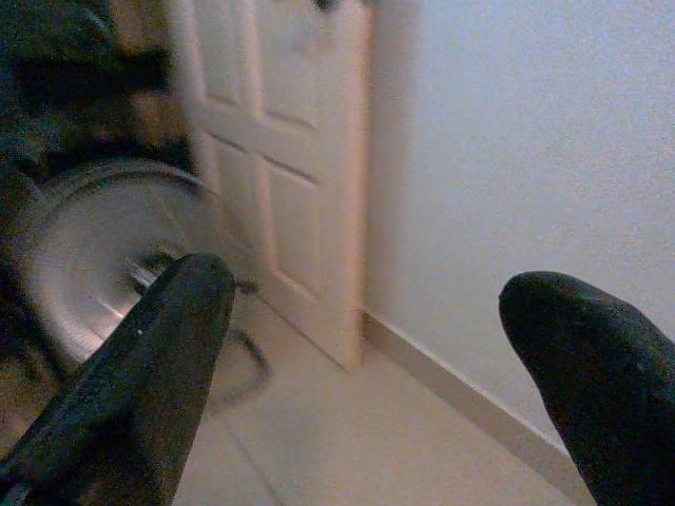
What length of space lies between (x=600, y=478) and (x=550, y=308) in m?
0.030

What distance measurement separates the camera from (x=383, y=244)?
966mm

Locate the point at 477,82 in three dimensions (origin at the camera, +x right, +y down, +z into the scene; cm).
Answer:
(22.0, -26.3, 67.8)

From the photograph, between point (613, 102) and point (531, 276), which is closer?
point (531, 276)

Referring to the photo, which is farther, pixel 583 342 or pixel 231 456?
pixel 231 456

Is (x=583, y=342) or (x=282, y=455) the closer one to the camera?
(x=583, y=342)

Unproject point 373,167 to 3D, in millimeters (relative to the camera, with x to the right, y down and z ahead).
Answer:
(73, -167, 881)

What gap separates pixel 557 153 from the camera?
62.7 cm

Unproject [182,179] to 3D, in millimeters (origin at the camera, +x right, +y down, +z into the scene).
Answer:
(-322, -143, 889)

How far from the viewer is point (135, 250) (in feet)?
2.696

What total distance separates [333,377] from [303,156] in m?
0.533

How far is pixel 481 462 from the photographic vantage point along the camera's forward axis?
2.812 ft

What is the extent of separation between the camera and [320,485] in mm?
830

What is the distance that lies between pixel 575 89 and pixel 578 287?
609mm

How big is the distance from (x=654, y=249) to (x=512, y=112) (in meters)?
0.275

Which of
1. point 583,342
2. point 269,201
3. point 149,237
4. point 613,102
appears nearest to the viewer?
point 583,342

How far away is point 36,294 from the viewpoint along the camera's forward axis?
72.6 cm

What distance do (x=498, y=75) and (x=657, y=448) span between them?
2.228 ft

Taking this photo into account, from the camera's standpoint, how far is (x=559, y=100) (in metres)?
0.599

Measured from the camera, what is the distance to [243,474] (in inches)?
33.35

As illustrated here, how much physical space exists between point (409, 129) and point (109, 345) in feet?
2.600

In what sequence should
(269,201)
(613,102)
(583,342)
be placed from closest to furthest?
(583,342) < (613,102) < (269,201)

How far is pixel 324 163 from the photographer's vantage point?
0.859 meters
